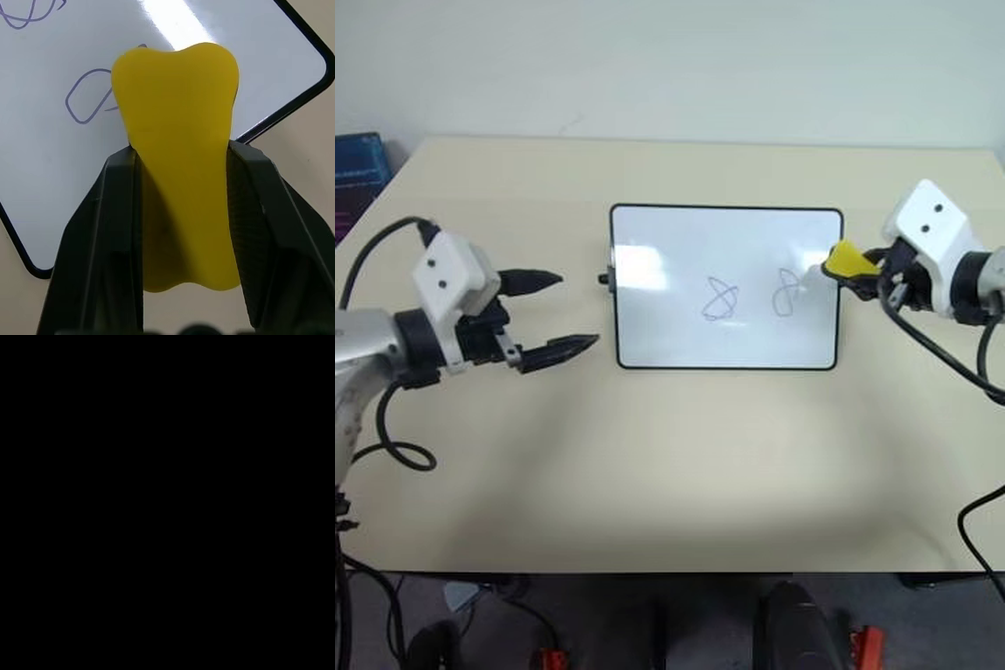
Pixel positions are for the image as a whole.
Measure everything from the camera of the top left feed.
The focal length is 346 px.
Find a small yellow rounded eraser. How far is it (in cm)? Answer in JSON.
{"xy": [178, 194], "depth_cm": 9.4}
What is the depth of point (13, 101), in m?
0.209
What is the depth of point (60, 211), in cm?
19.8
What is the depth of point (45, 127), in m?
0.204
